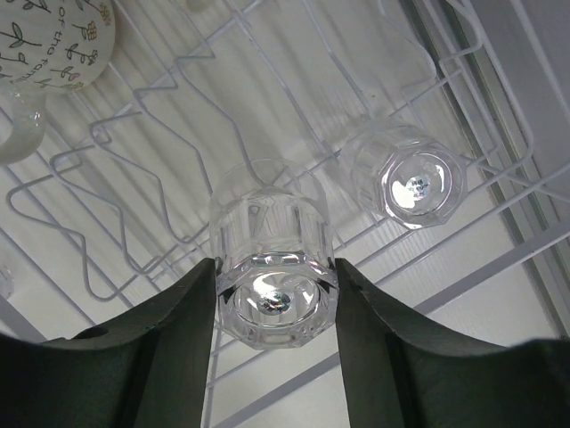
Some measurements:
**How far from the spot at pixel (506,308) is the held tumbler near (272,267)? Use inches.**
Between the held tumbler near (272,267) and the spot at pixel (506,308), the distance is 11.3 inches.

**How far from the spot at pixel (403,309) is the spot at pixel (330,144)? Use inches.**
Between the spot at pixel (330,144) and the spot at pixel (403,309), the distance is 7.6 inches.

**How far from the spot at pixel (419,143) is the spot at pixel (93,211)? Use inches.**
Between the spot at pixel (93,211) and the spot at pixel (419,143), the distance is 9.7 inches.

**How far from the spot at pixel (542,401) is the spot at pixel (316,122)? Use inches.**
Between the spot at pixel (316,122) and the spot at pixel (542,401), the distance is 9.7 inches.

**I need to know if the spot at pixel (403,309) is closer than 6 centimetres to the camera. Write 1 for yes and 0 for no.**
0

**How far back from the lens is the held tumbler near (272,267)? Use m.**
Seen from the camera, the held tumbler near (272,267) lies at a depth of 0.121 metres.

